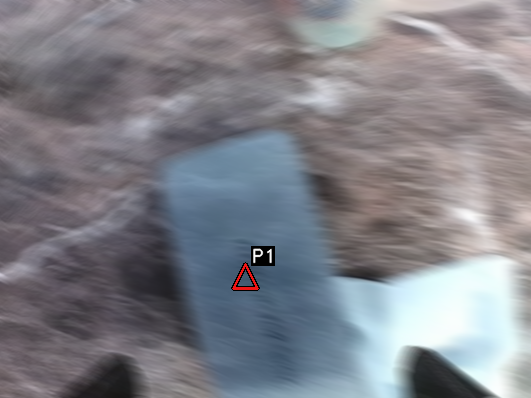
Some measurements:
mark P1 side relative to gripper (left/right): left
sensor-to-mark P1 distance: 13.7 centimetres
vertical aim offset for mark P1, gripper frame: up 0.2 centimetres
